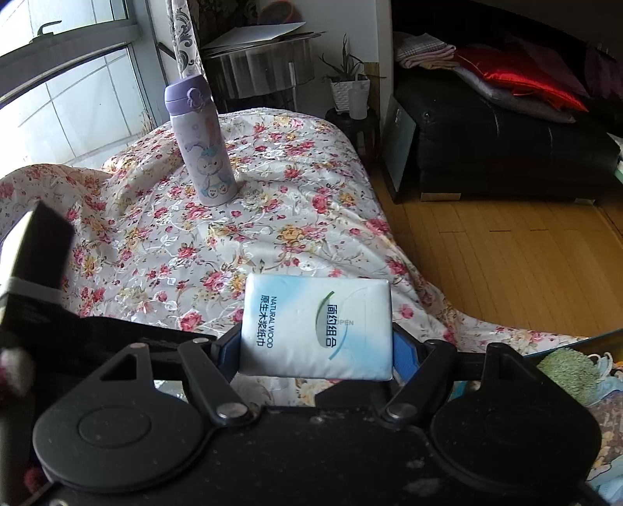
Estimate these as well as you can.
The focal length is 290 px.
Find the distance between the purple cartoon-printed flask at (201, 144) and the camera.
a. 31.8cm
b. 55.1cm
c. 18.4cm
a. 31.8cm
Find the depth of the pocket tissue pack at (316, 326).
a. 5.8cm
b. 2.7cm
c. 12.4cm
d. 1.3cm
c. 12.4cm
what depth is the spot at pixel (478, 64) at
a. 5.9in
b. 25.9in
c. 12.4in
b. 25.9in
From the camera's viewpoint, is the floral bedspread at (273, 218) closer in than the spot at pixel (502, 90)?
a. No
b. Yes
b. Yes
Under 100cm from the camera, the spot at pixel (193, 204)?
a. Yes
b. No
a. Yes
